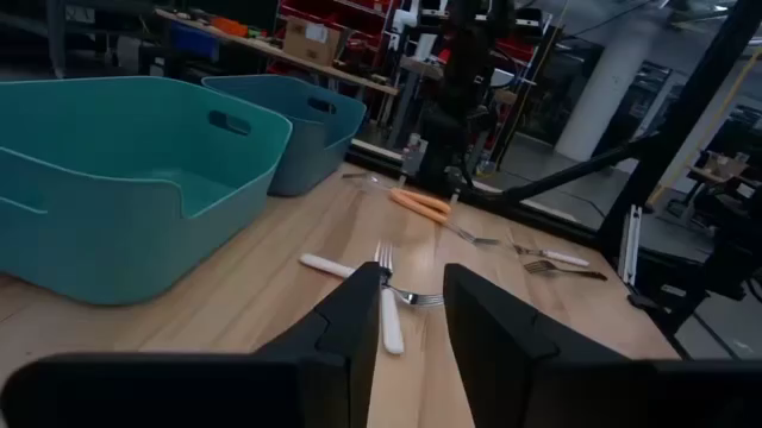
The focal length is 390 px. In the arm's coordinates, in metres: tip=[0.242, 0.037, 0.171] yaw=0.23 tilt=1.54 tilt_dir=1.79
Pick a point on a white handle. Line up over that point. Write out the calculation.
White handle: pixel (389, 316)
Spot straight below the gripper: below the picture
Gap right in the picture ≈ 0.045 m
Gap up in the picture ≈ 0.218 m
Picture right, in the arm's axes = (cos(yaw), sin(yaw)) = (cos(0.23), sin(0.23)) = (0.974, 0.228)
Picture up, in the arm's axes = (-sin(yaw), cos(yaw)) = (-0.228, 0.974)
Move = gap right · picture right + gap up · picture up = 0.045 · (0.974, 0.228) + 0.218 · (-0.228, 0.974) = (-0.006, 0.223) m
Goal = tip + move = (0.242, 0.037) + (-0.006, 0.223) = (0.236, 0.260) m
Distance to move = √((-0.006)² + 0.223²) = 0.223 m
Already lined up (within 0.02 m)? 0.223 ≥ 0.02, so no
